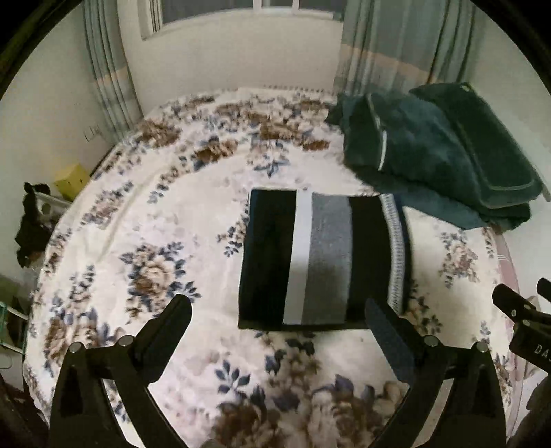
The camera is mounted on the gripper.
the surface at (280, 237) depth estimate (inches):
13.3
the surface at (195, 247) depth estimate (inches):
18.0
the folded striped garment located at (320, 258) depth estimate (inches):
12.6
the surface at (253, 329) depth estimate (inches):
14.6
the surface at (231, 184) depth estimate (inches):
21.9
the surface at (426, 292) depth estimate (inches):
16.0
